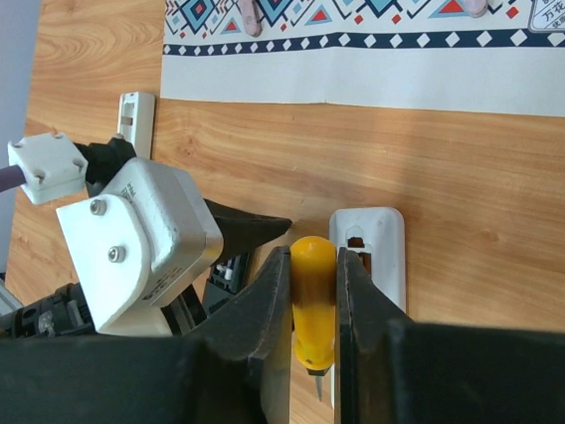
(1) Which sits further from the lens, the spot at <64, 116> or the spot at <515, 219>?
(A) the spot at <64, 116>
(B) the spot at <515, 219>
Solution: (A) the spot at <64, 116>
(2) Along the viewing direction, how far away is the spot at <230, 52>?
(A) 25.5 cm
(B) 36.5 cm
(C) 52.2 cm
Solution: (B) 36.5 cm
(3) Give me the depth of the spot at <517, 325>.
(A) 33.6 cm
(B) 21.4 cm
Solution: (B) 21.4 cm
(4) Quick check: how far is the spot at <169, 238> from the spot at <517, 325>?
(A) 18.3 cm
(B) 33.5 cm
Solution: (A) 18.3 cm
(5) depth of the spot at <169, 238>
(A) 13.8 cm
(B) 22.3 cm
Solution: (A) 13.8 cm
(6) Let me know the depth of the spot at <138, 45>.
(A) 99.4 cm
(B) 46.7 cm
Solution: (B) 46.7 cm
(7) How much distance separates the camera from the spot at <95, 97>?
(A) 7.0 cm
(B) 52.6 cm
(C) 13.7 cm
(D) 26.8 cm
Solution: (B) 52.6 cm
